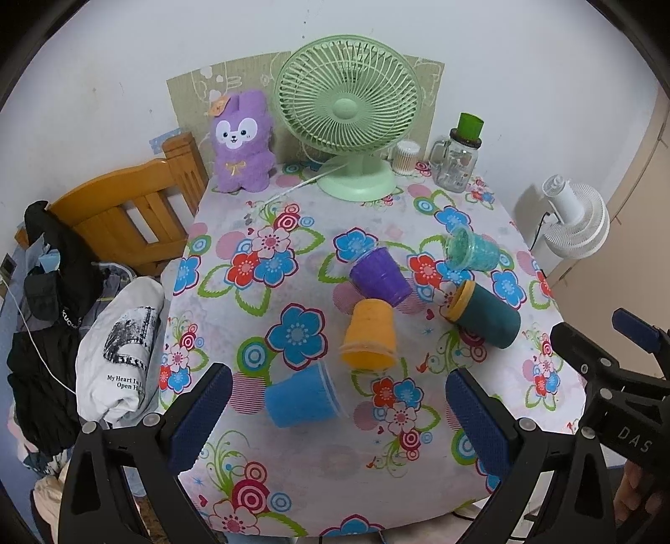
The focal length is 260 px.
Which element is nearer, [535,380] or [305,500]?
[305,500]

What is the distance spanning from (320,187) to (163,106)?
429 millimetres

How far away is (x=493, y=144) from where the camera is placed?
0.544 metres

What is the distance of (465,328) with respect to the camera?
0.354 metres

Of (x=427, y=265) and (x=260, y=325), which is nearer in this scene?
(x=260, y=325)

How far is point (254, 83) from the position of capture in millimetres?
379

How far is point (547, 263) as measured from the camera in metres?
1.116

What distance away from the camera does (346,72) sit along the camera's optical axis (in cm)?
24.3

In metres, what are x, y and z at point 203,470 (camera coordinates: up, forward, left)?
(-0.235, 0.243, 0.176)

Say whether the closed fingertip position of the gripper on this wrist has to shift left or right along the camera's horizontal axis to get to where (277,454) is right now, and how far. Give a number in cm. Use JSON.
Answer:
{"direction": "left", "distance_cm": 7.4}

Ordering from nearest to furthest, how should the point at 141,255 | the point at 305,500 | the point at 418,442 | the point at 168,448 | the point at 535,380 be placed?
the point at 168,448 < the point at 305,500 < the point at 418,442 < the point at 535,380 < the point at 141,255

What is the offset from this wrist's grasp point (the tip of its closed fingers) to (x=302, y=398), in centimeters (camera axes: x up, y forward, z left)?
(-7.5, 11.7, 3.6)

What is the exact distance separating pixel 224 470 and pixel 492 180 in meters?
0.958

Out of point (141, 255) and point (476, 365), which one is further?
point (141, 255)

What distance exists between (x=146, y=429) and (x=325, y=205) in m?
0.480

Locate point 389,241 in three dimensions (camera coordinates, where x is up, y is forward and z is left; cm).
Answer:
(8.9, 44.0, -9.1)

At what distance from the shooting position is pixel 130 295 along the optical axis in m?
0.512

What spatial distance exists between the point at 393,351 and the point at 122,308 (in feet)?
2.106

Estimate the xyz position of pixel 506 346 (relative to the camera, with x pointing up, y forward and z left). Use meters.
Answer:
(-0.080, 0.311, -0.246)

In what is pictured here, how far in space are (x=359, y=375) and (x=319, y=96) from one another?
384 millimetres

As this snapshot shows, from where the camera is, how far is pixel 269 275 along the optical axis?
1.313 ft

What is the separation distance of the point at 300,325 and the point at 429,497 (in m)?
0.300

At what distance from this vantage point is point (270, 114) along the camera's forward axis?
1.423 feet

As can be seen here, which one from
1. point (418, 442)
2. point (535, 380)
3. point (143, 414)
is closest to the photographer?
point (418, 442)

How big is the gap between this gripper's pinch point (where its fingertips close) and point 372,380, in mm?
209

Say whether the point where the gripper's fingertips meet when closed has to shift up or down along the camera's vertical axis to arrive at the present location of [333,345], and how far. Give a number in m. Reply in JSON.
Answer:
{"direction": "down", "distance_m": 0.037}

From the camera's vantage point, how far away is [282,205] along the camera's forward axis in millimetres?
487
